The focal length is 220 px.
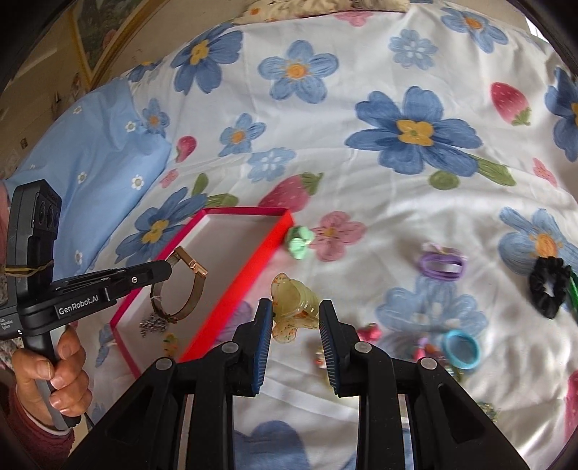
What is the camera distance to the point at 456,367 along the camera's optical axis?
0.122m

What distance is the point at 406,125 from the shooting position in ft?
1.189

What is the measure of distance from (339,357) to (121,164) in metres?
0.838

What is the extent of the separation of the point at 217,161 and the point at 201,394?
558 mm

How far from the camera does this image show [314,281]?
238 millimetres

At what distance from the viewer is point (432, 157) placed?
1.021ft

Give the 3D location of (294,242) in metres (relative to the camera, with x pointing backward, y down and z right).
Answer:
(-0.262, -0.006, 0.002)

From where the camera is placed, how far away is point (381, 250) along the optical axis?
0.232m

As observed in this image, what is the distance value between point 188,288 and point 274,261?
0.132m

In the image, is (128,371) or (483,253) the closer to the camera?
(483,253)

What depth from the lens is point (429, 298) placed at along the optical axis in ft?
0.583

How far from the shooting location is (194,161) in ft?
1.920

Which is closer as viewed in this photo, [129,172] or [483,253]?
[483,253]

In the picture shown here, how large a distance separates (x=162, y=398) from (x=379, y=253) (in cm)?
22.9

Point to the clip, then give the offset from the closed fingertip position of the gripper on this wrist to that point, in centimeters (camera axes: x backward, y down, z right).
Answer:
(293, 304), offset (1.3, -0.6, -0.1)

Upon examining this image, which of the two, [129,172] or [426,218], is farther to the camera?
[129,172]

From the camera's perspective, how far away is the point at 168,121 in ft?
1.941

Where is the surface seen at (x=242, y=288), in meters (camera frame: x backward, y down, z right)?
(-0.242, 0.045, -0.056)
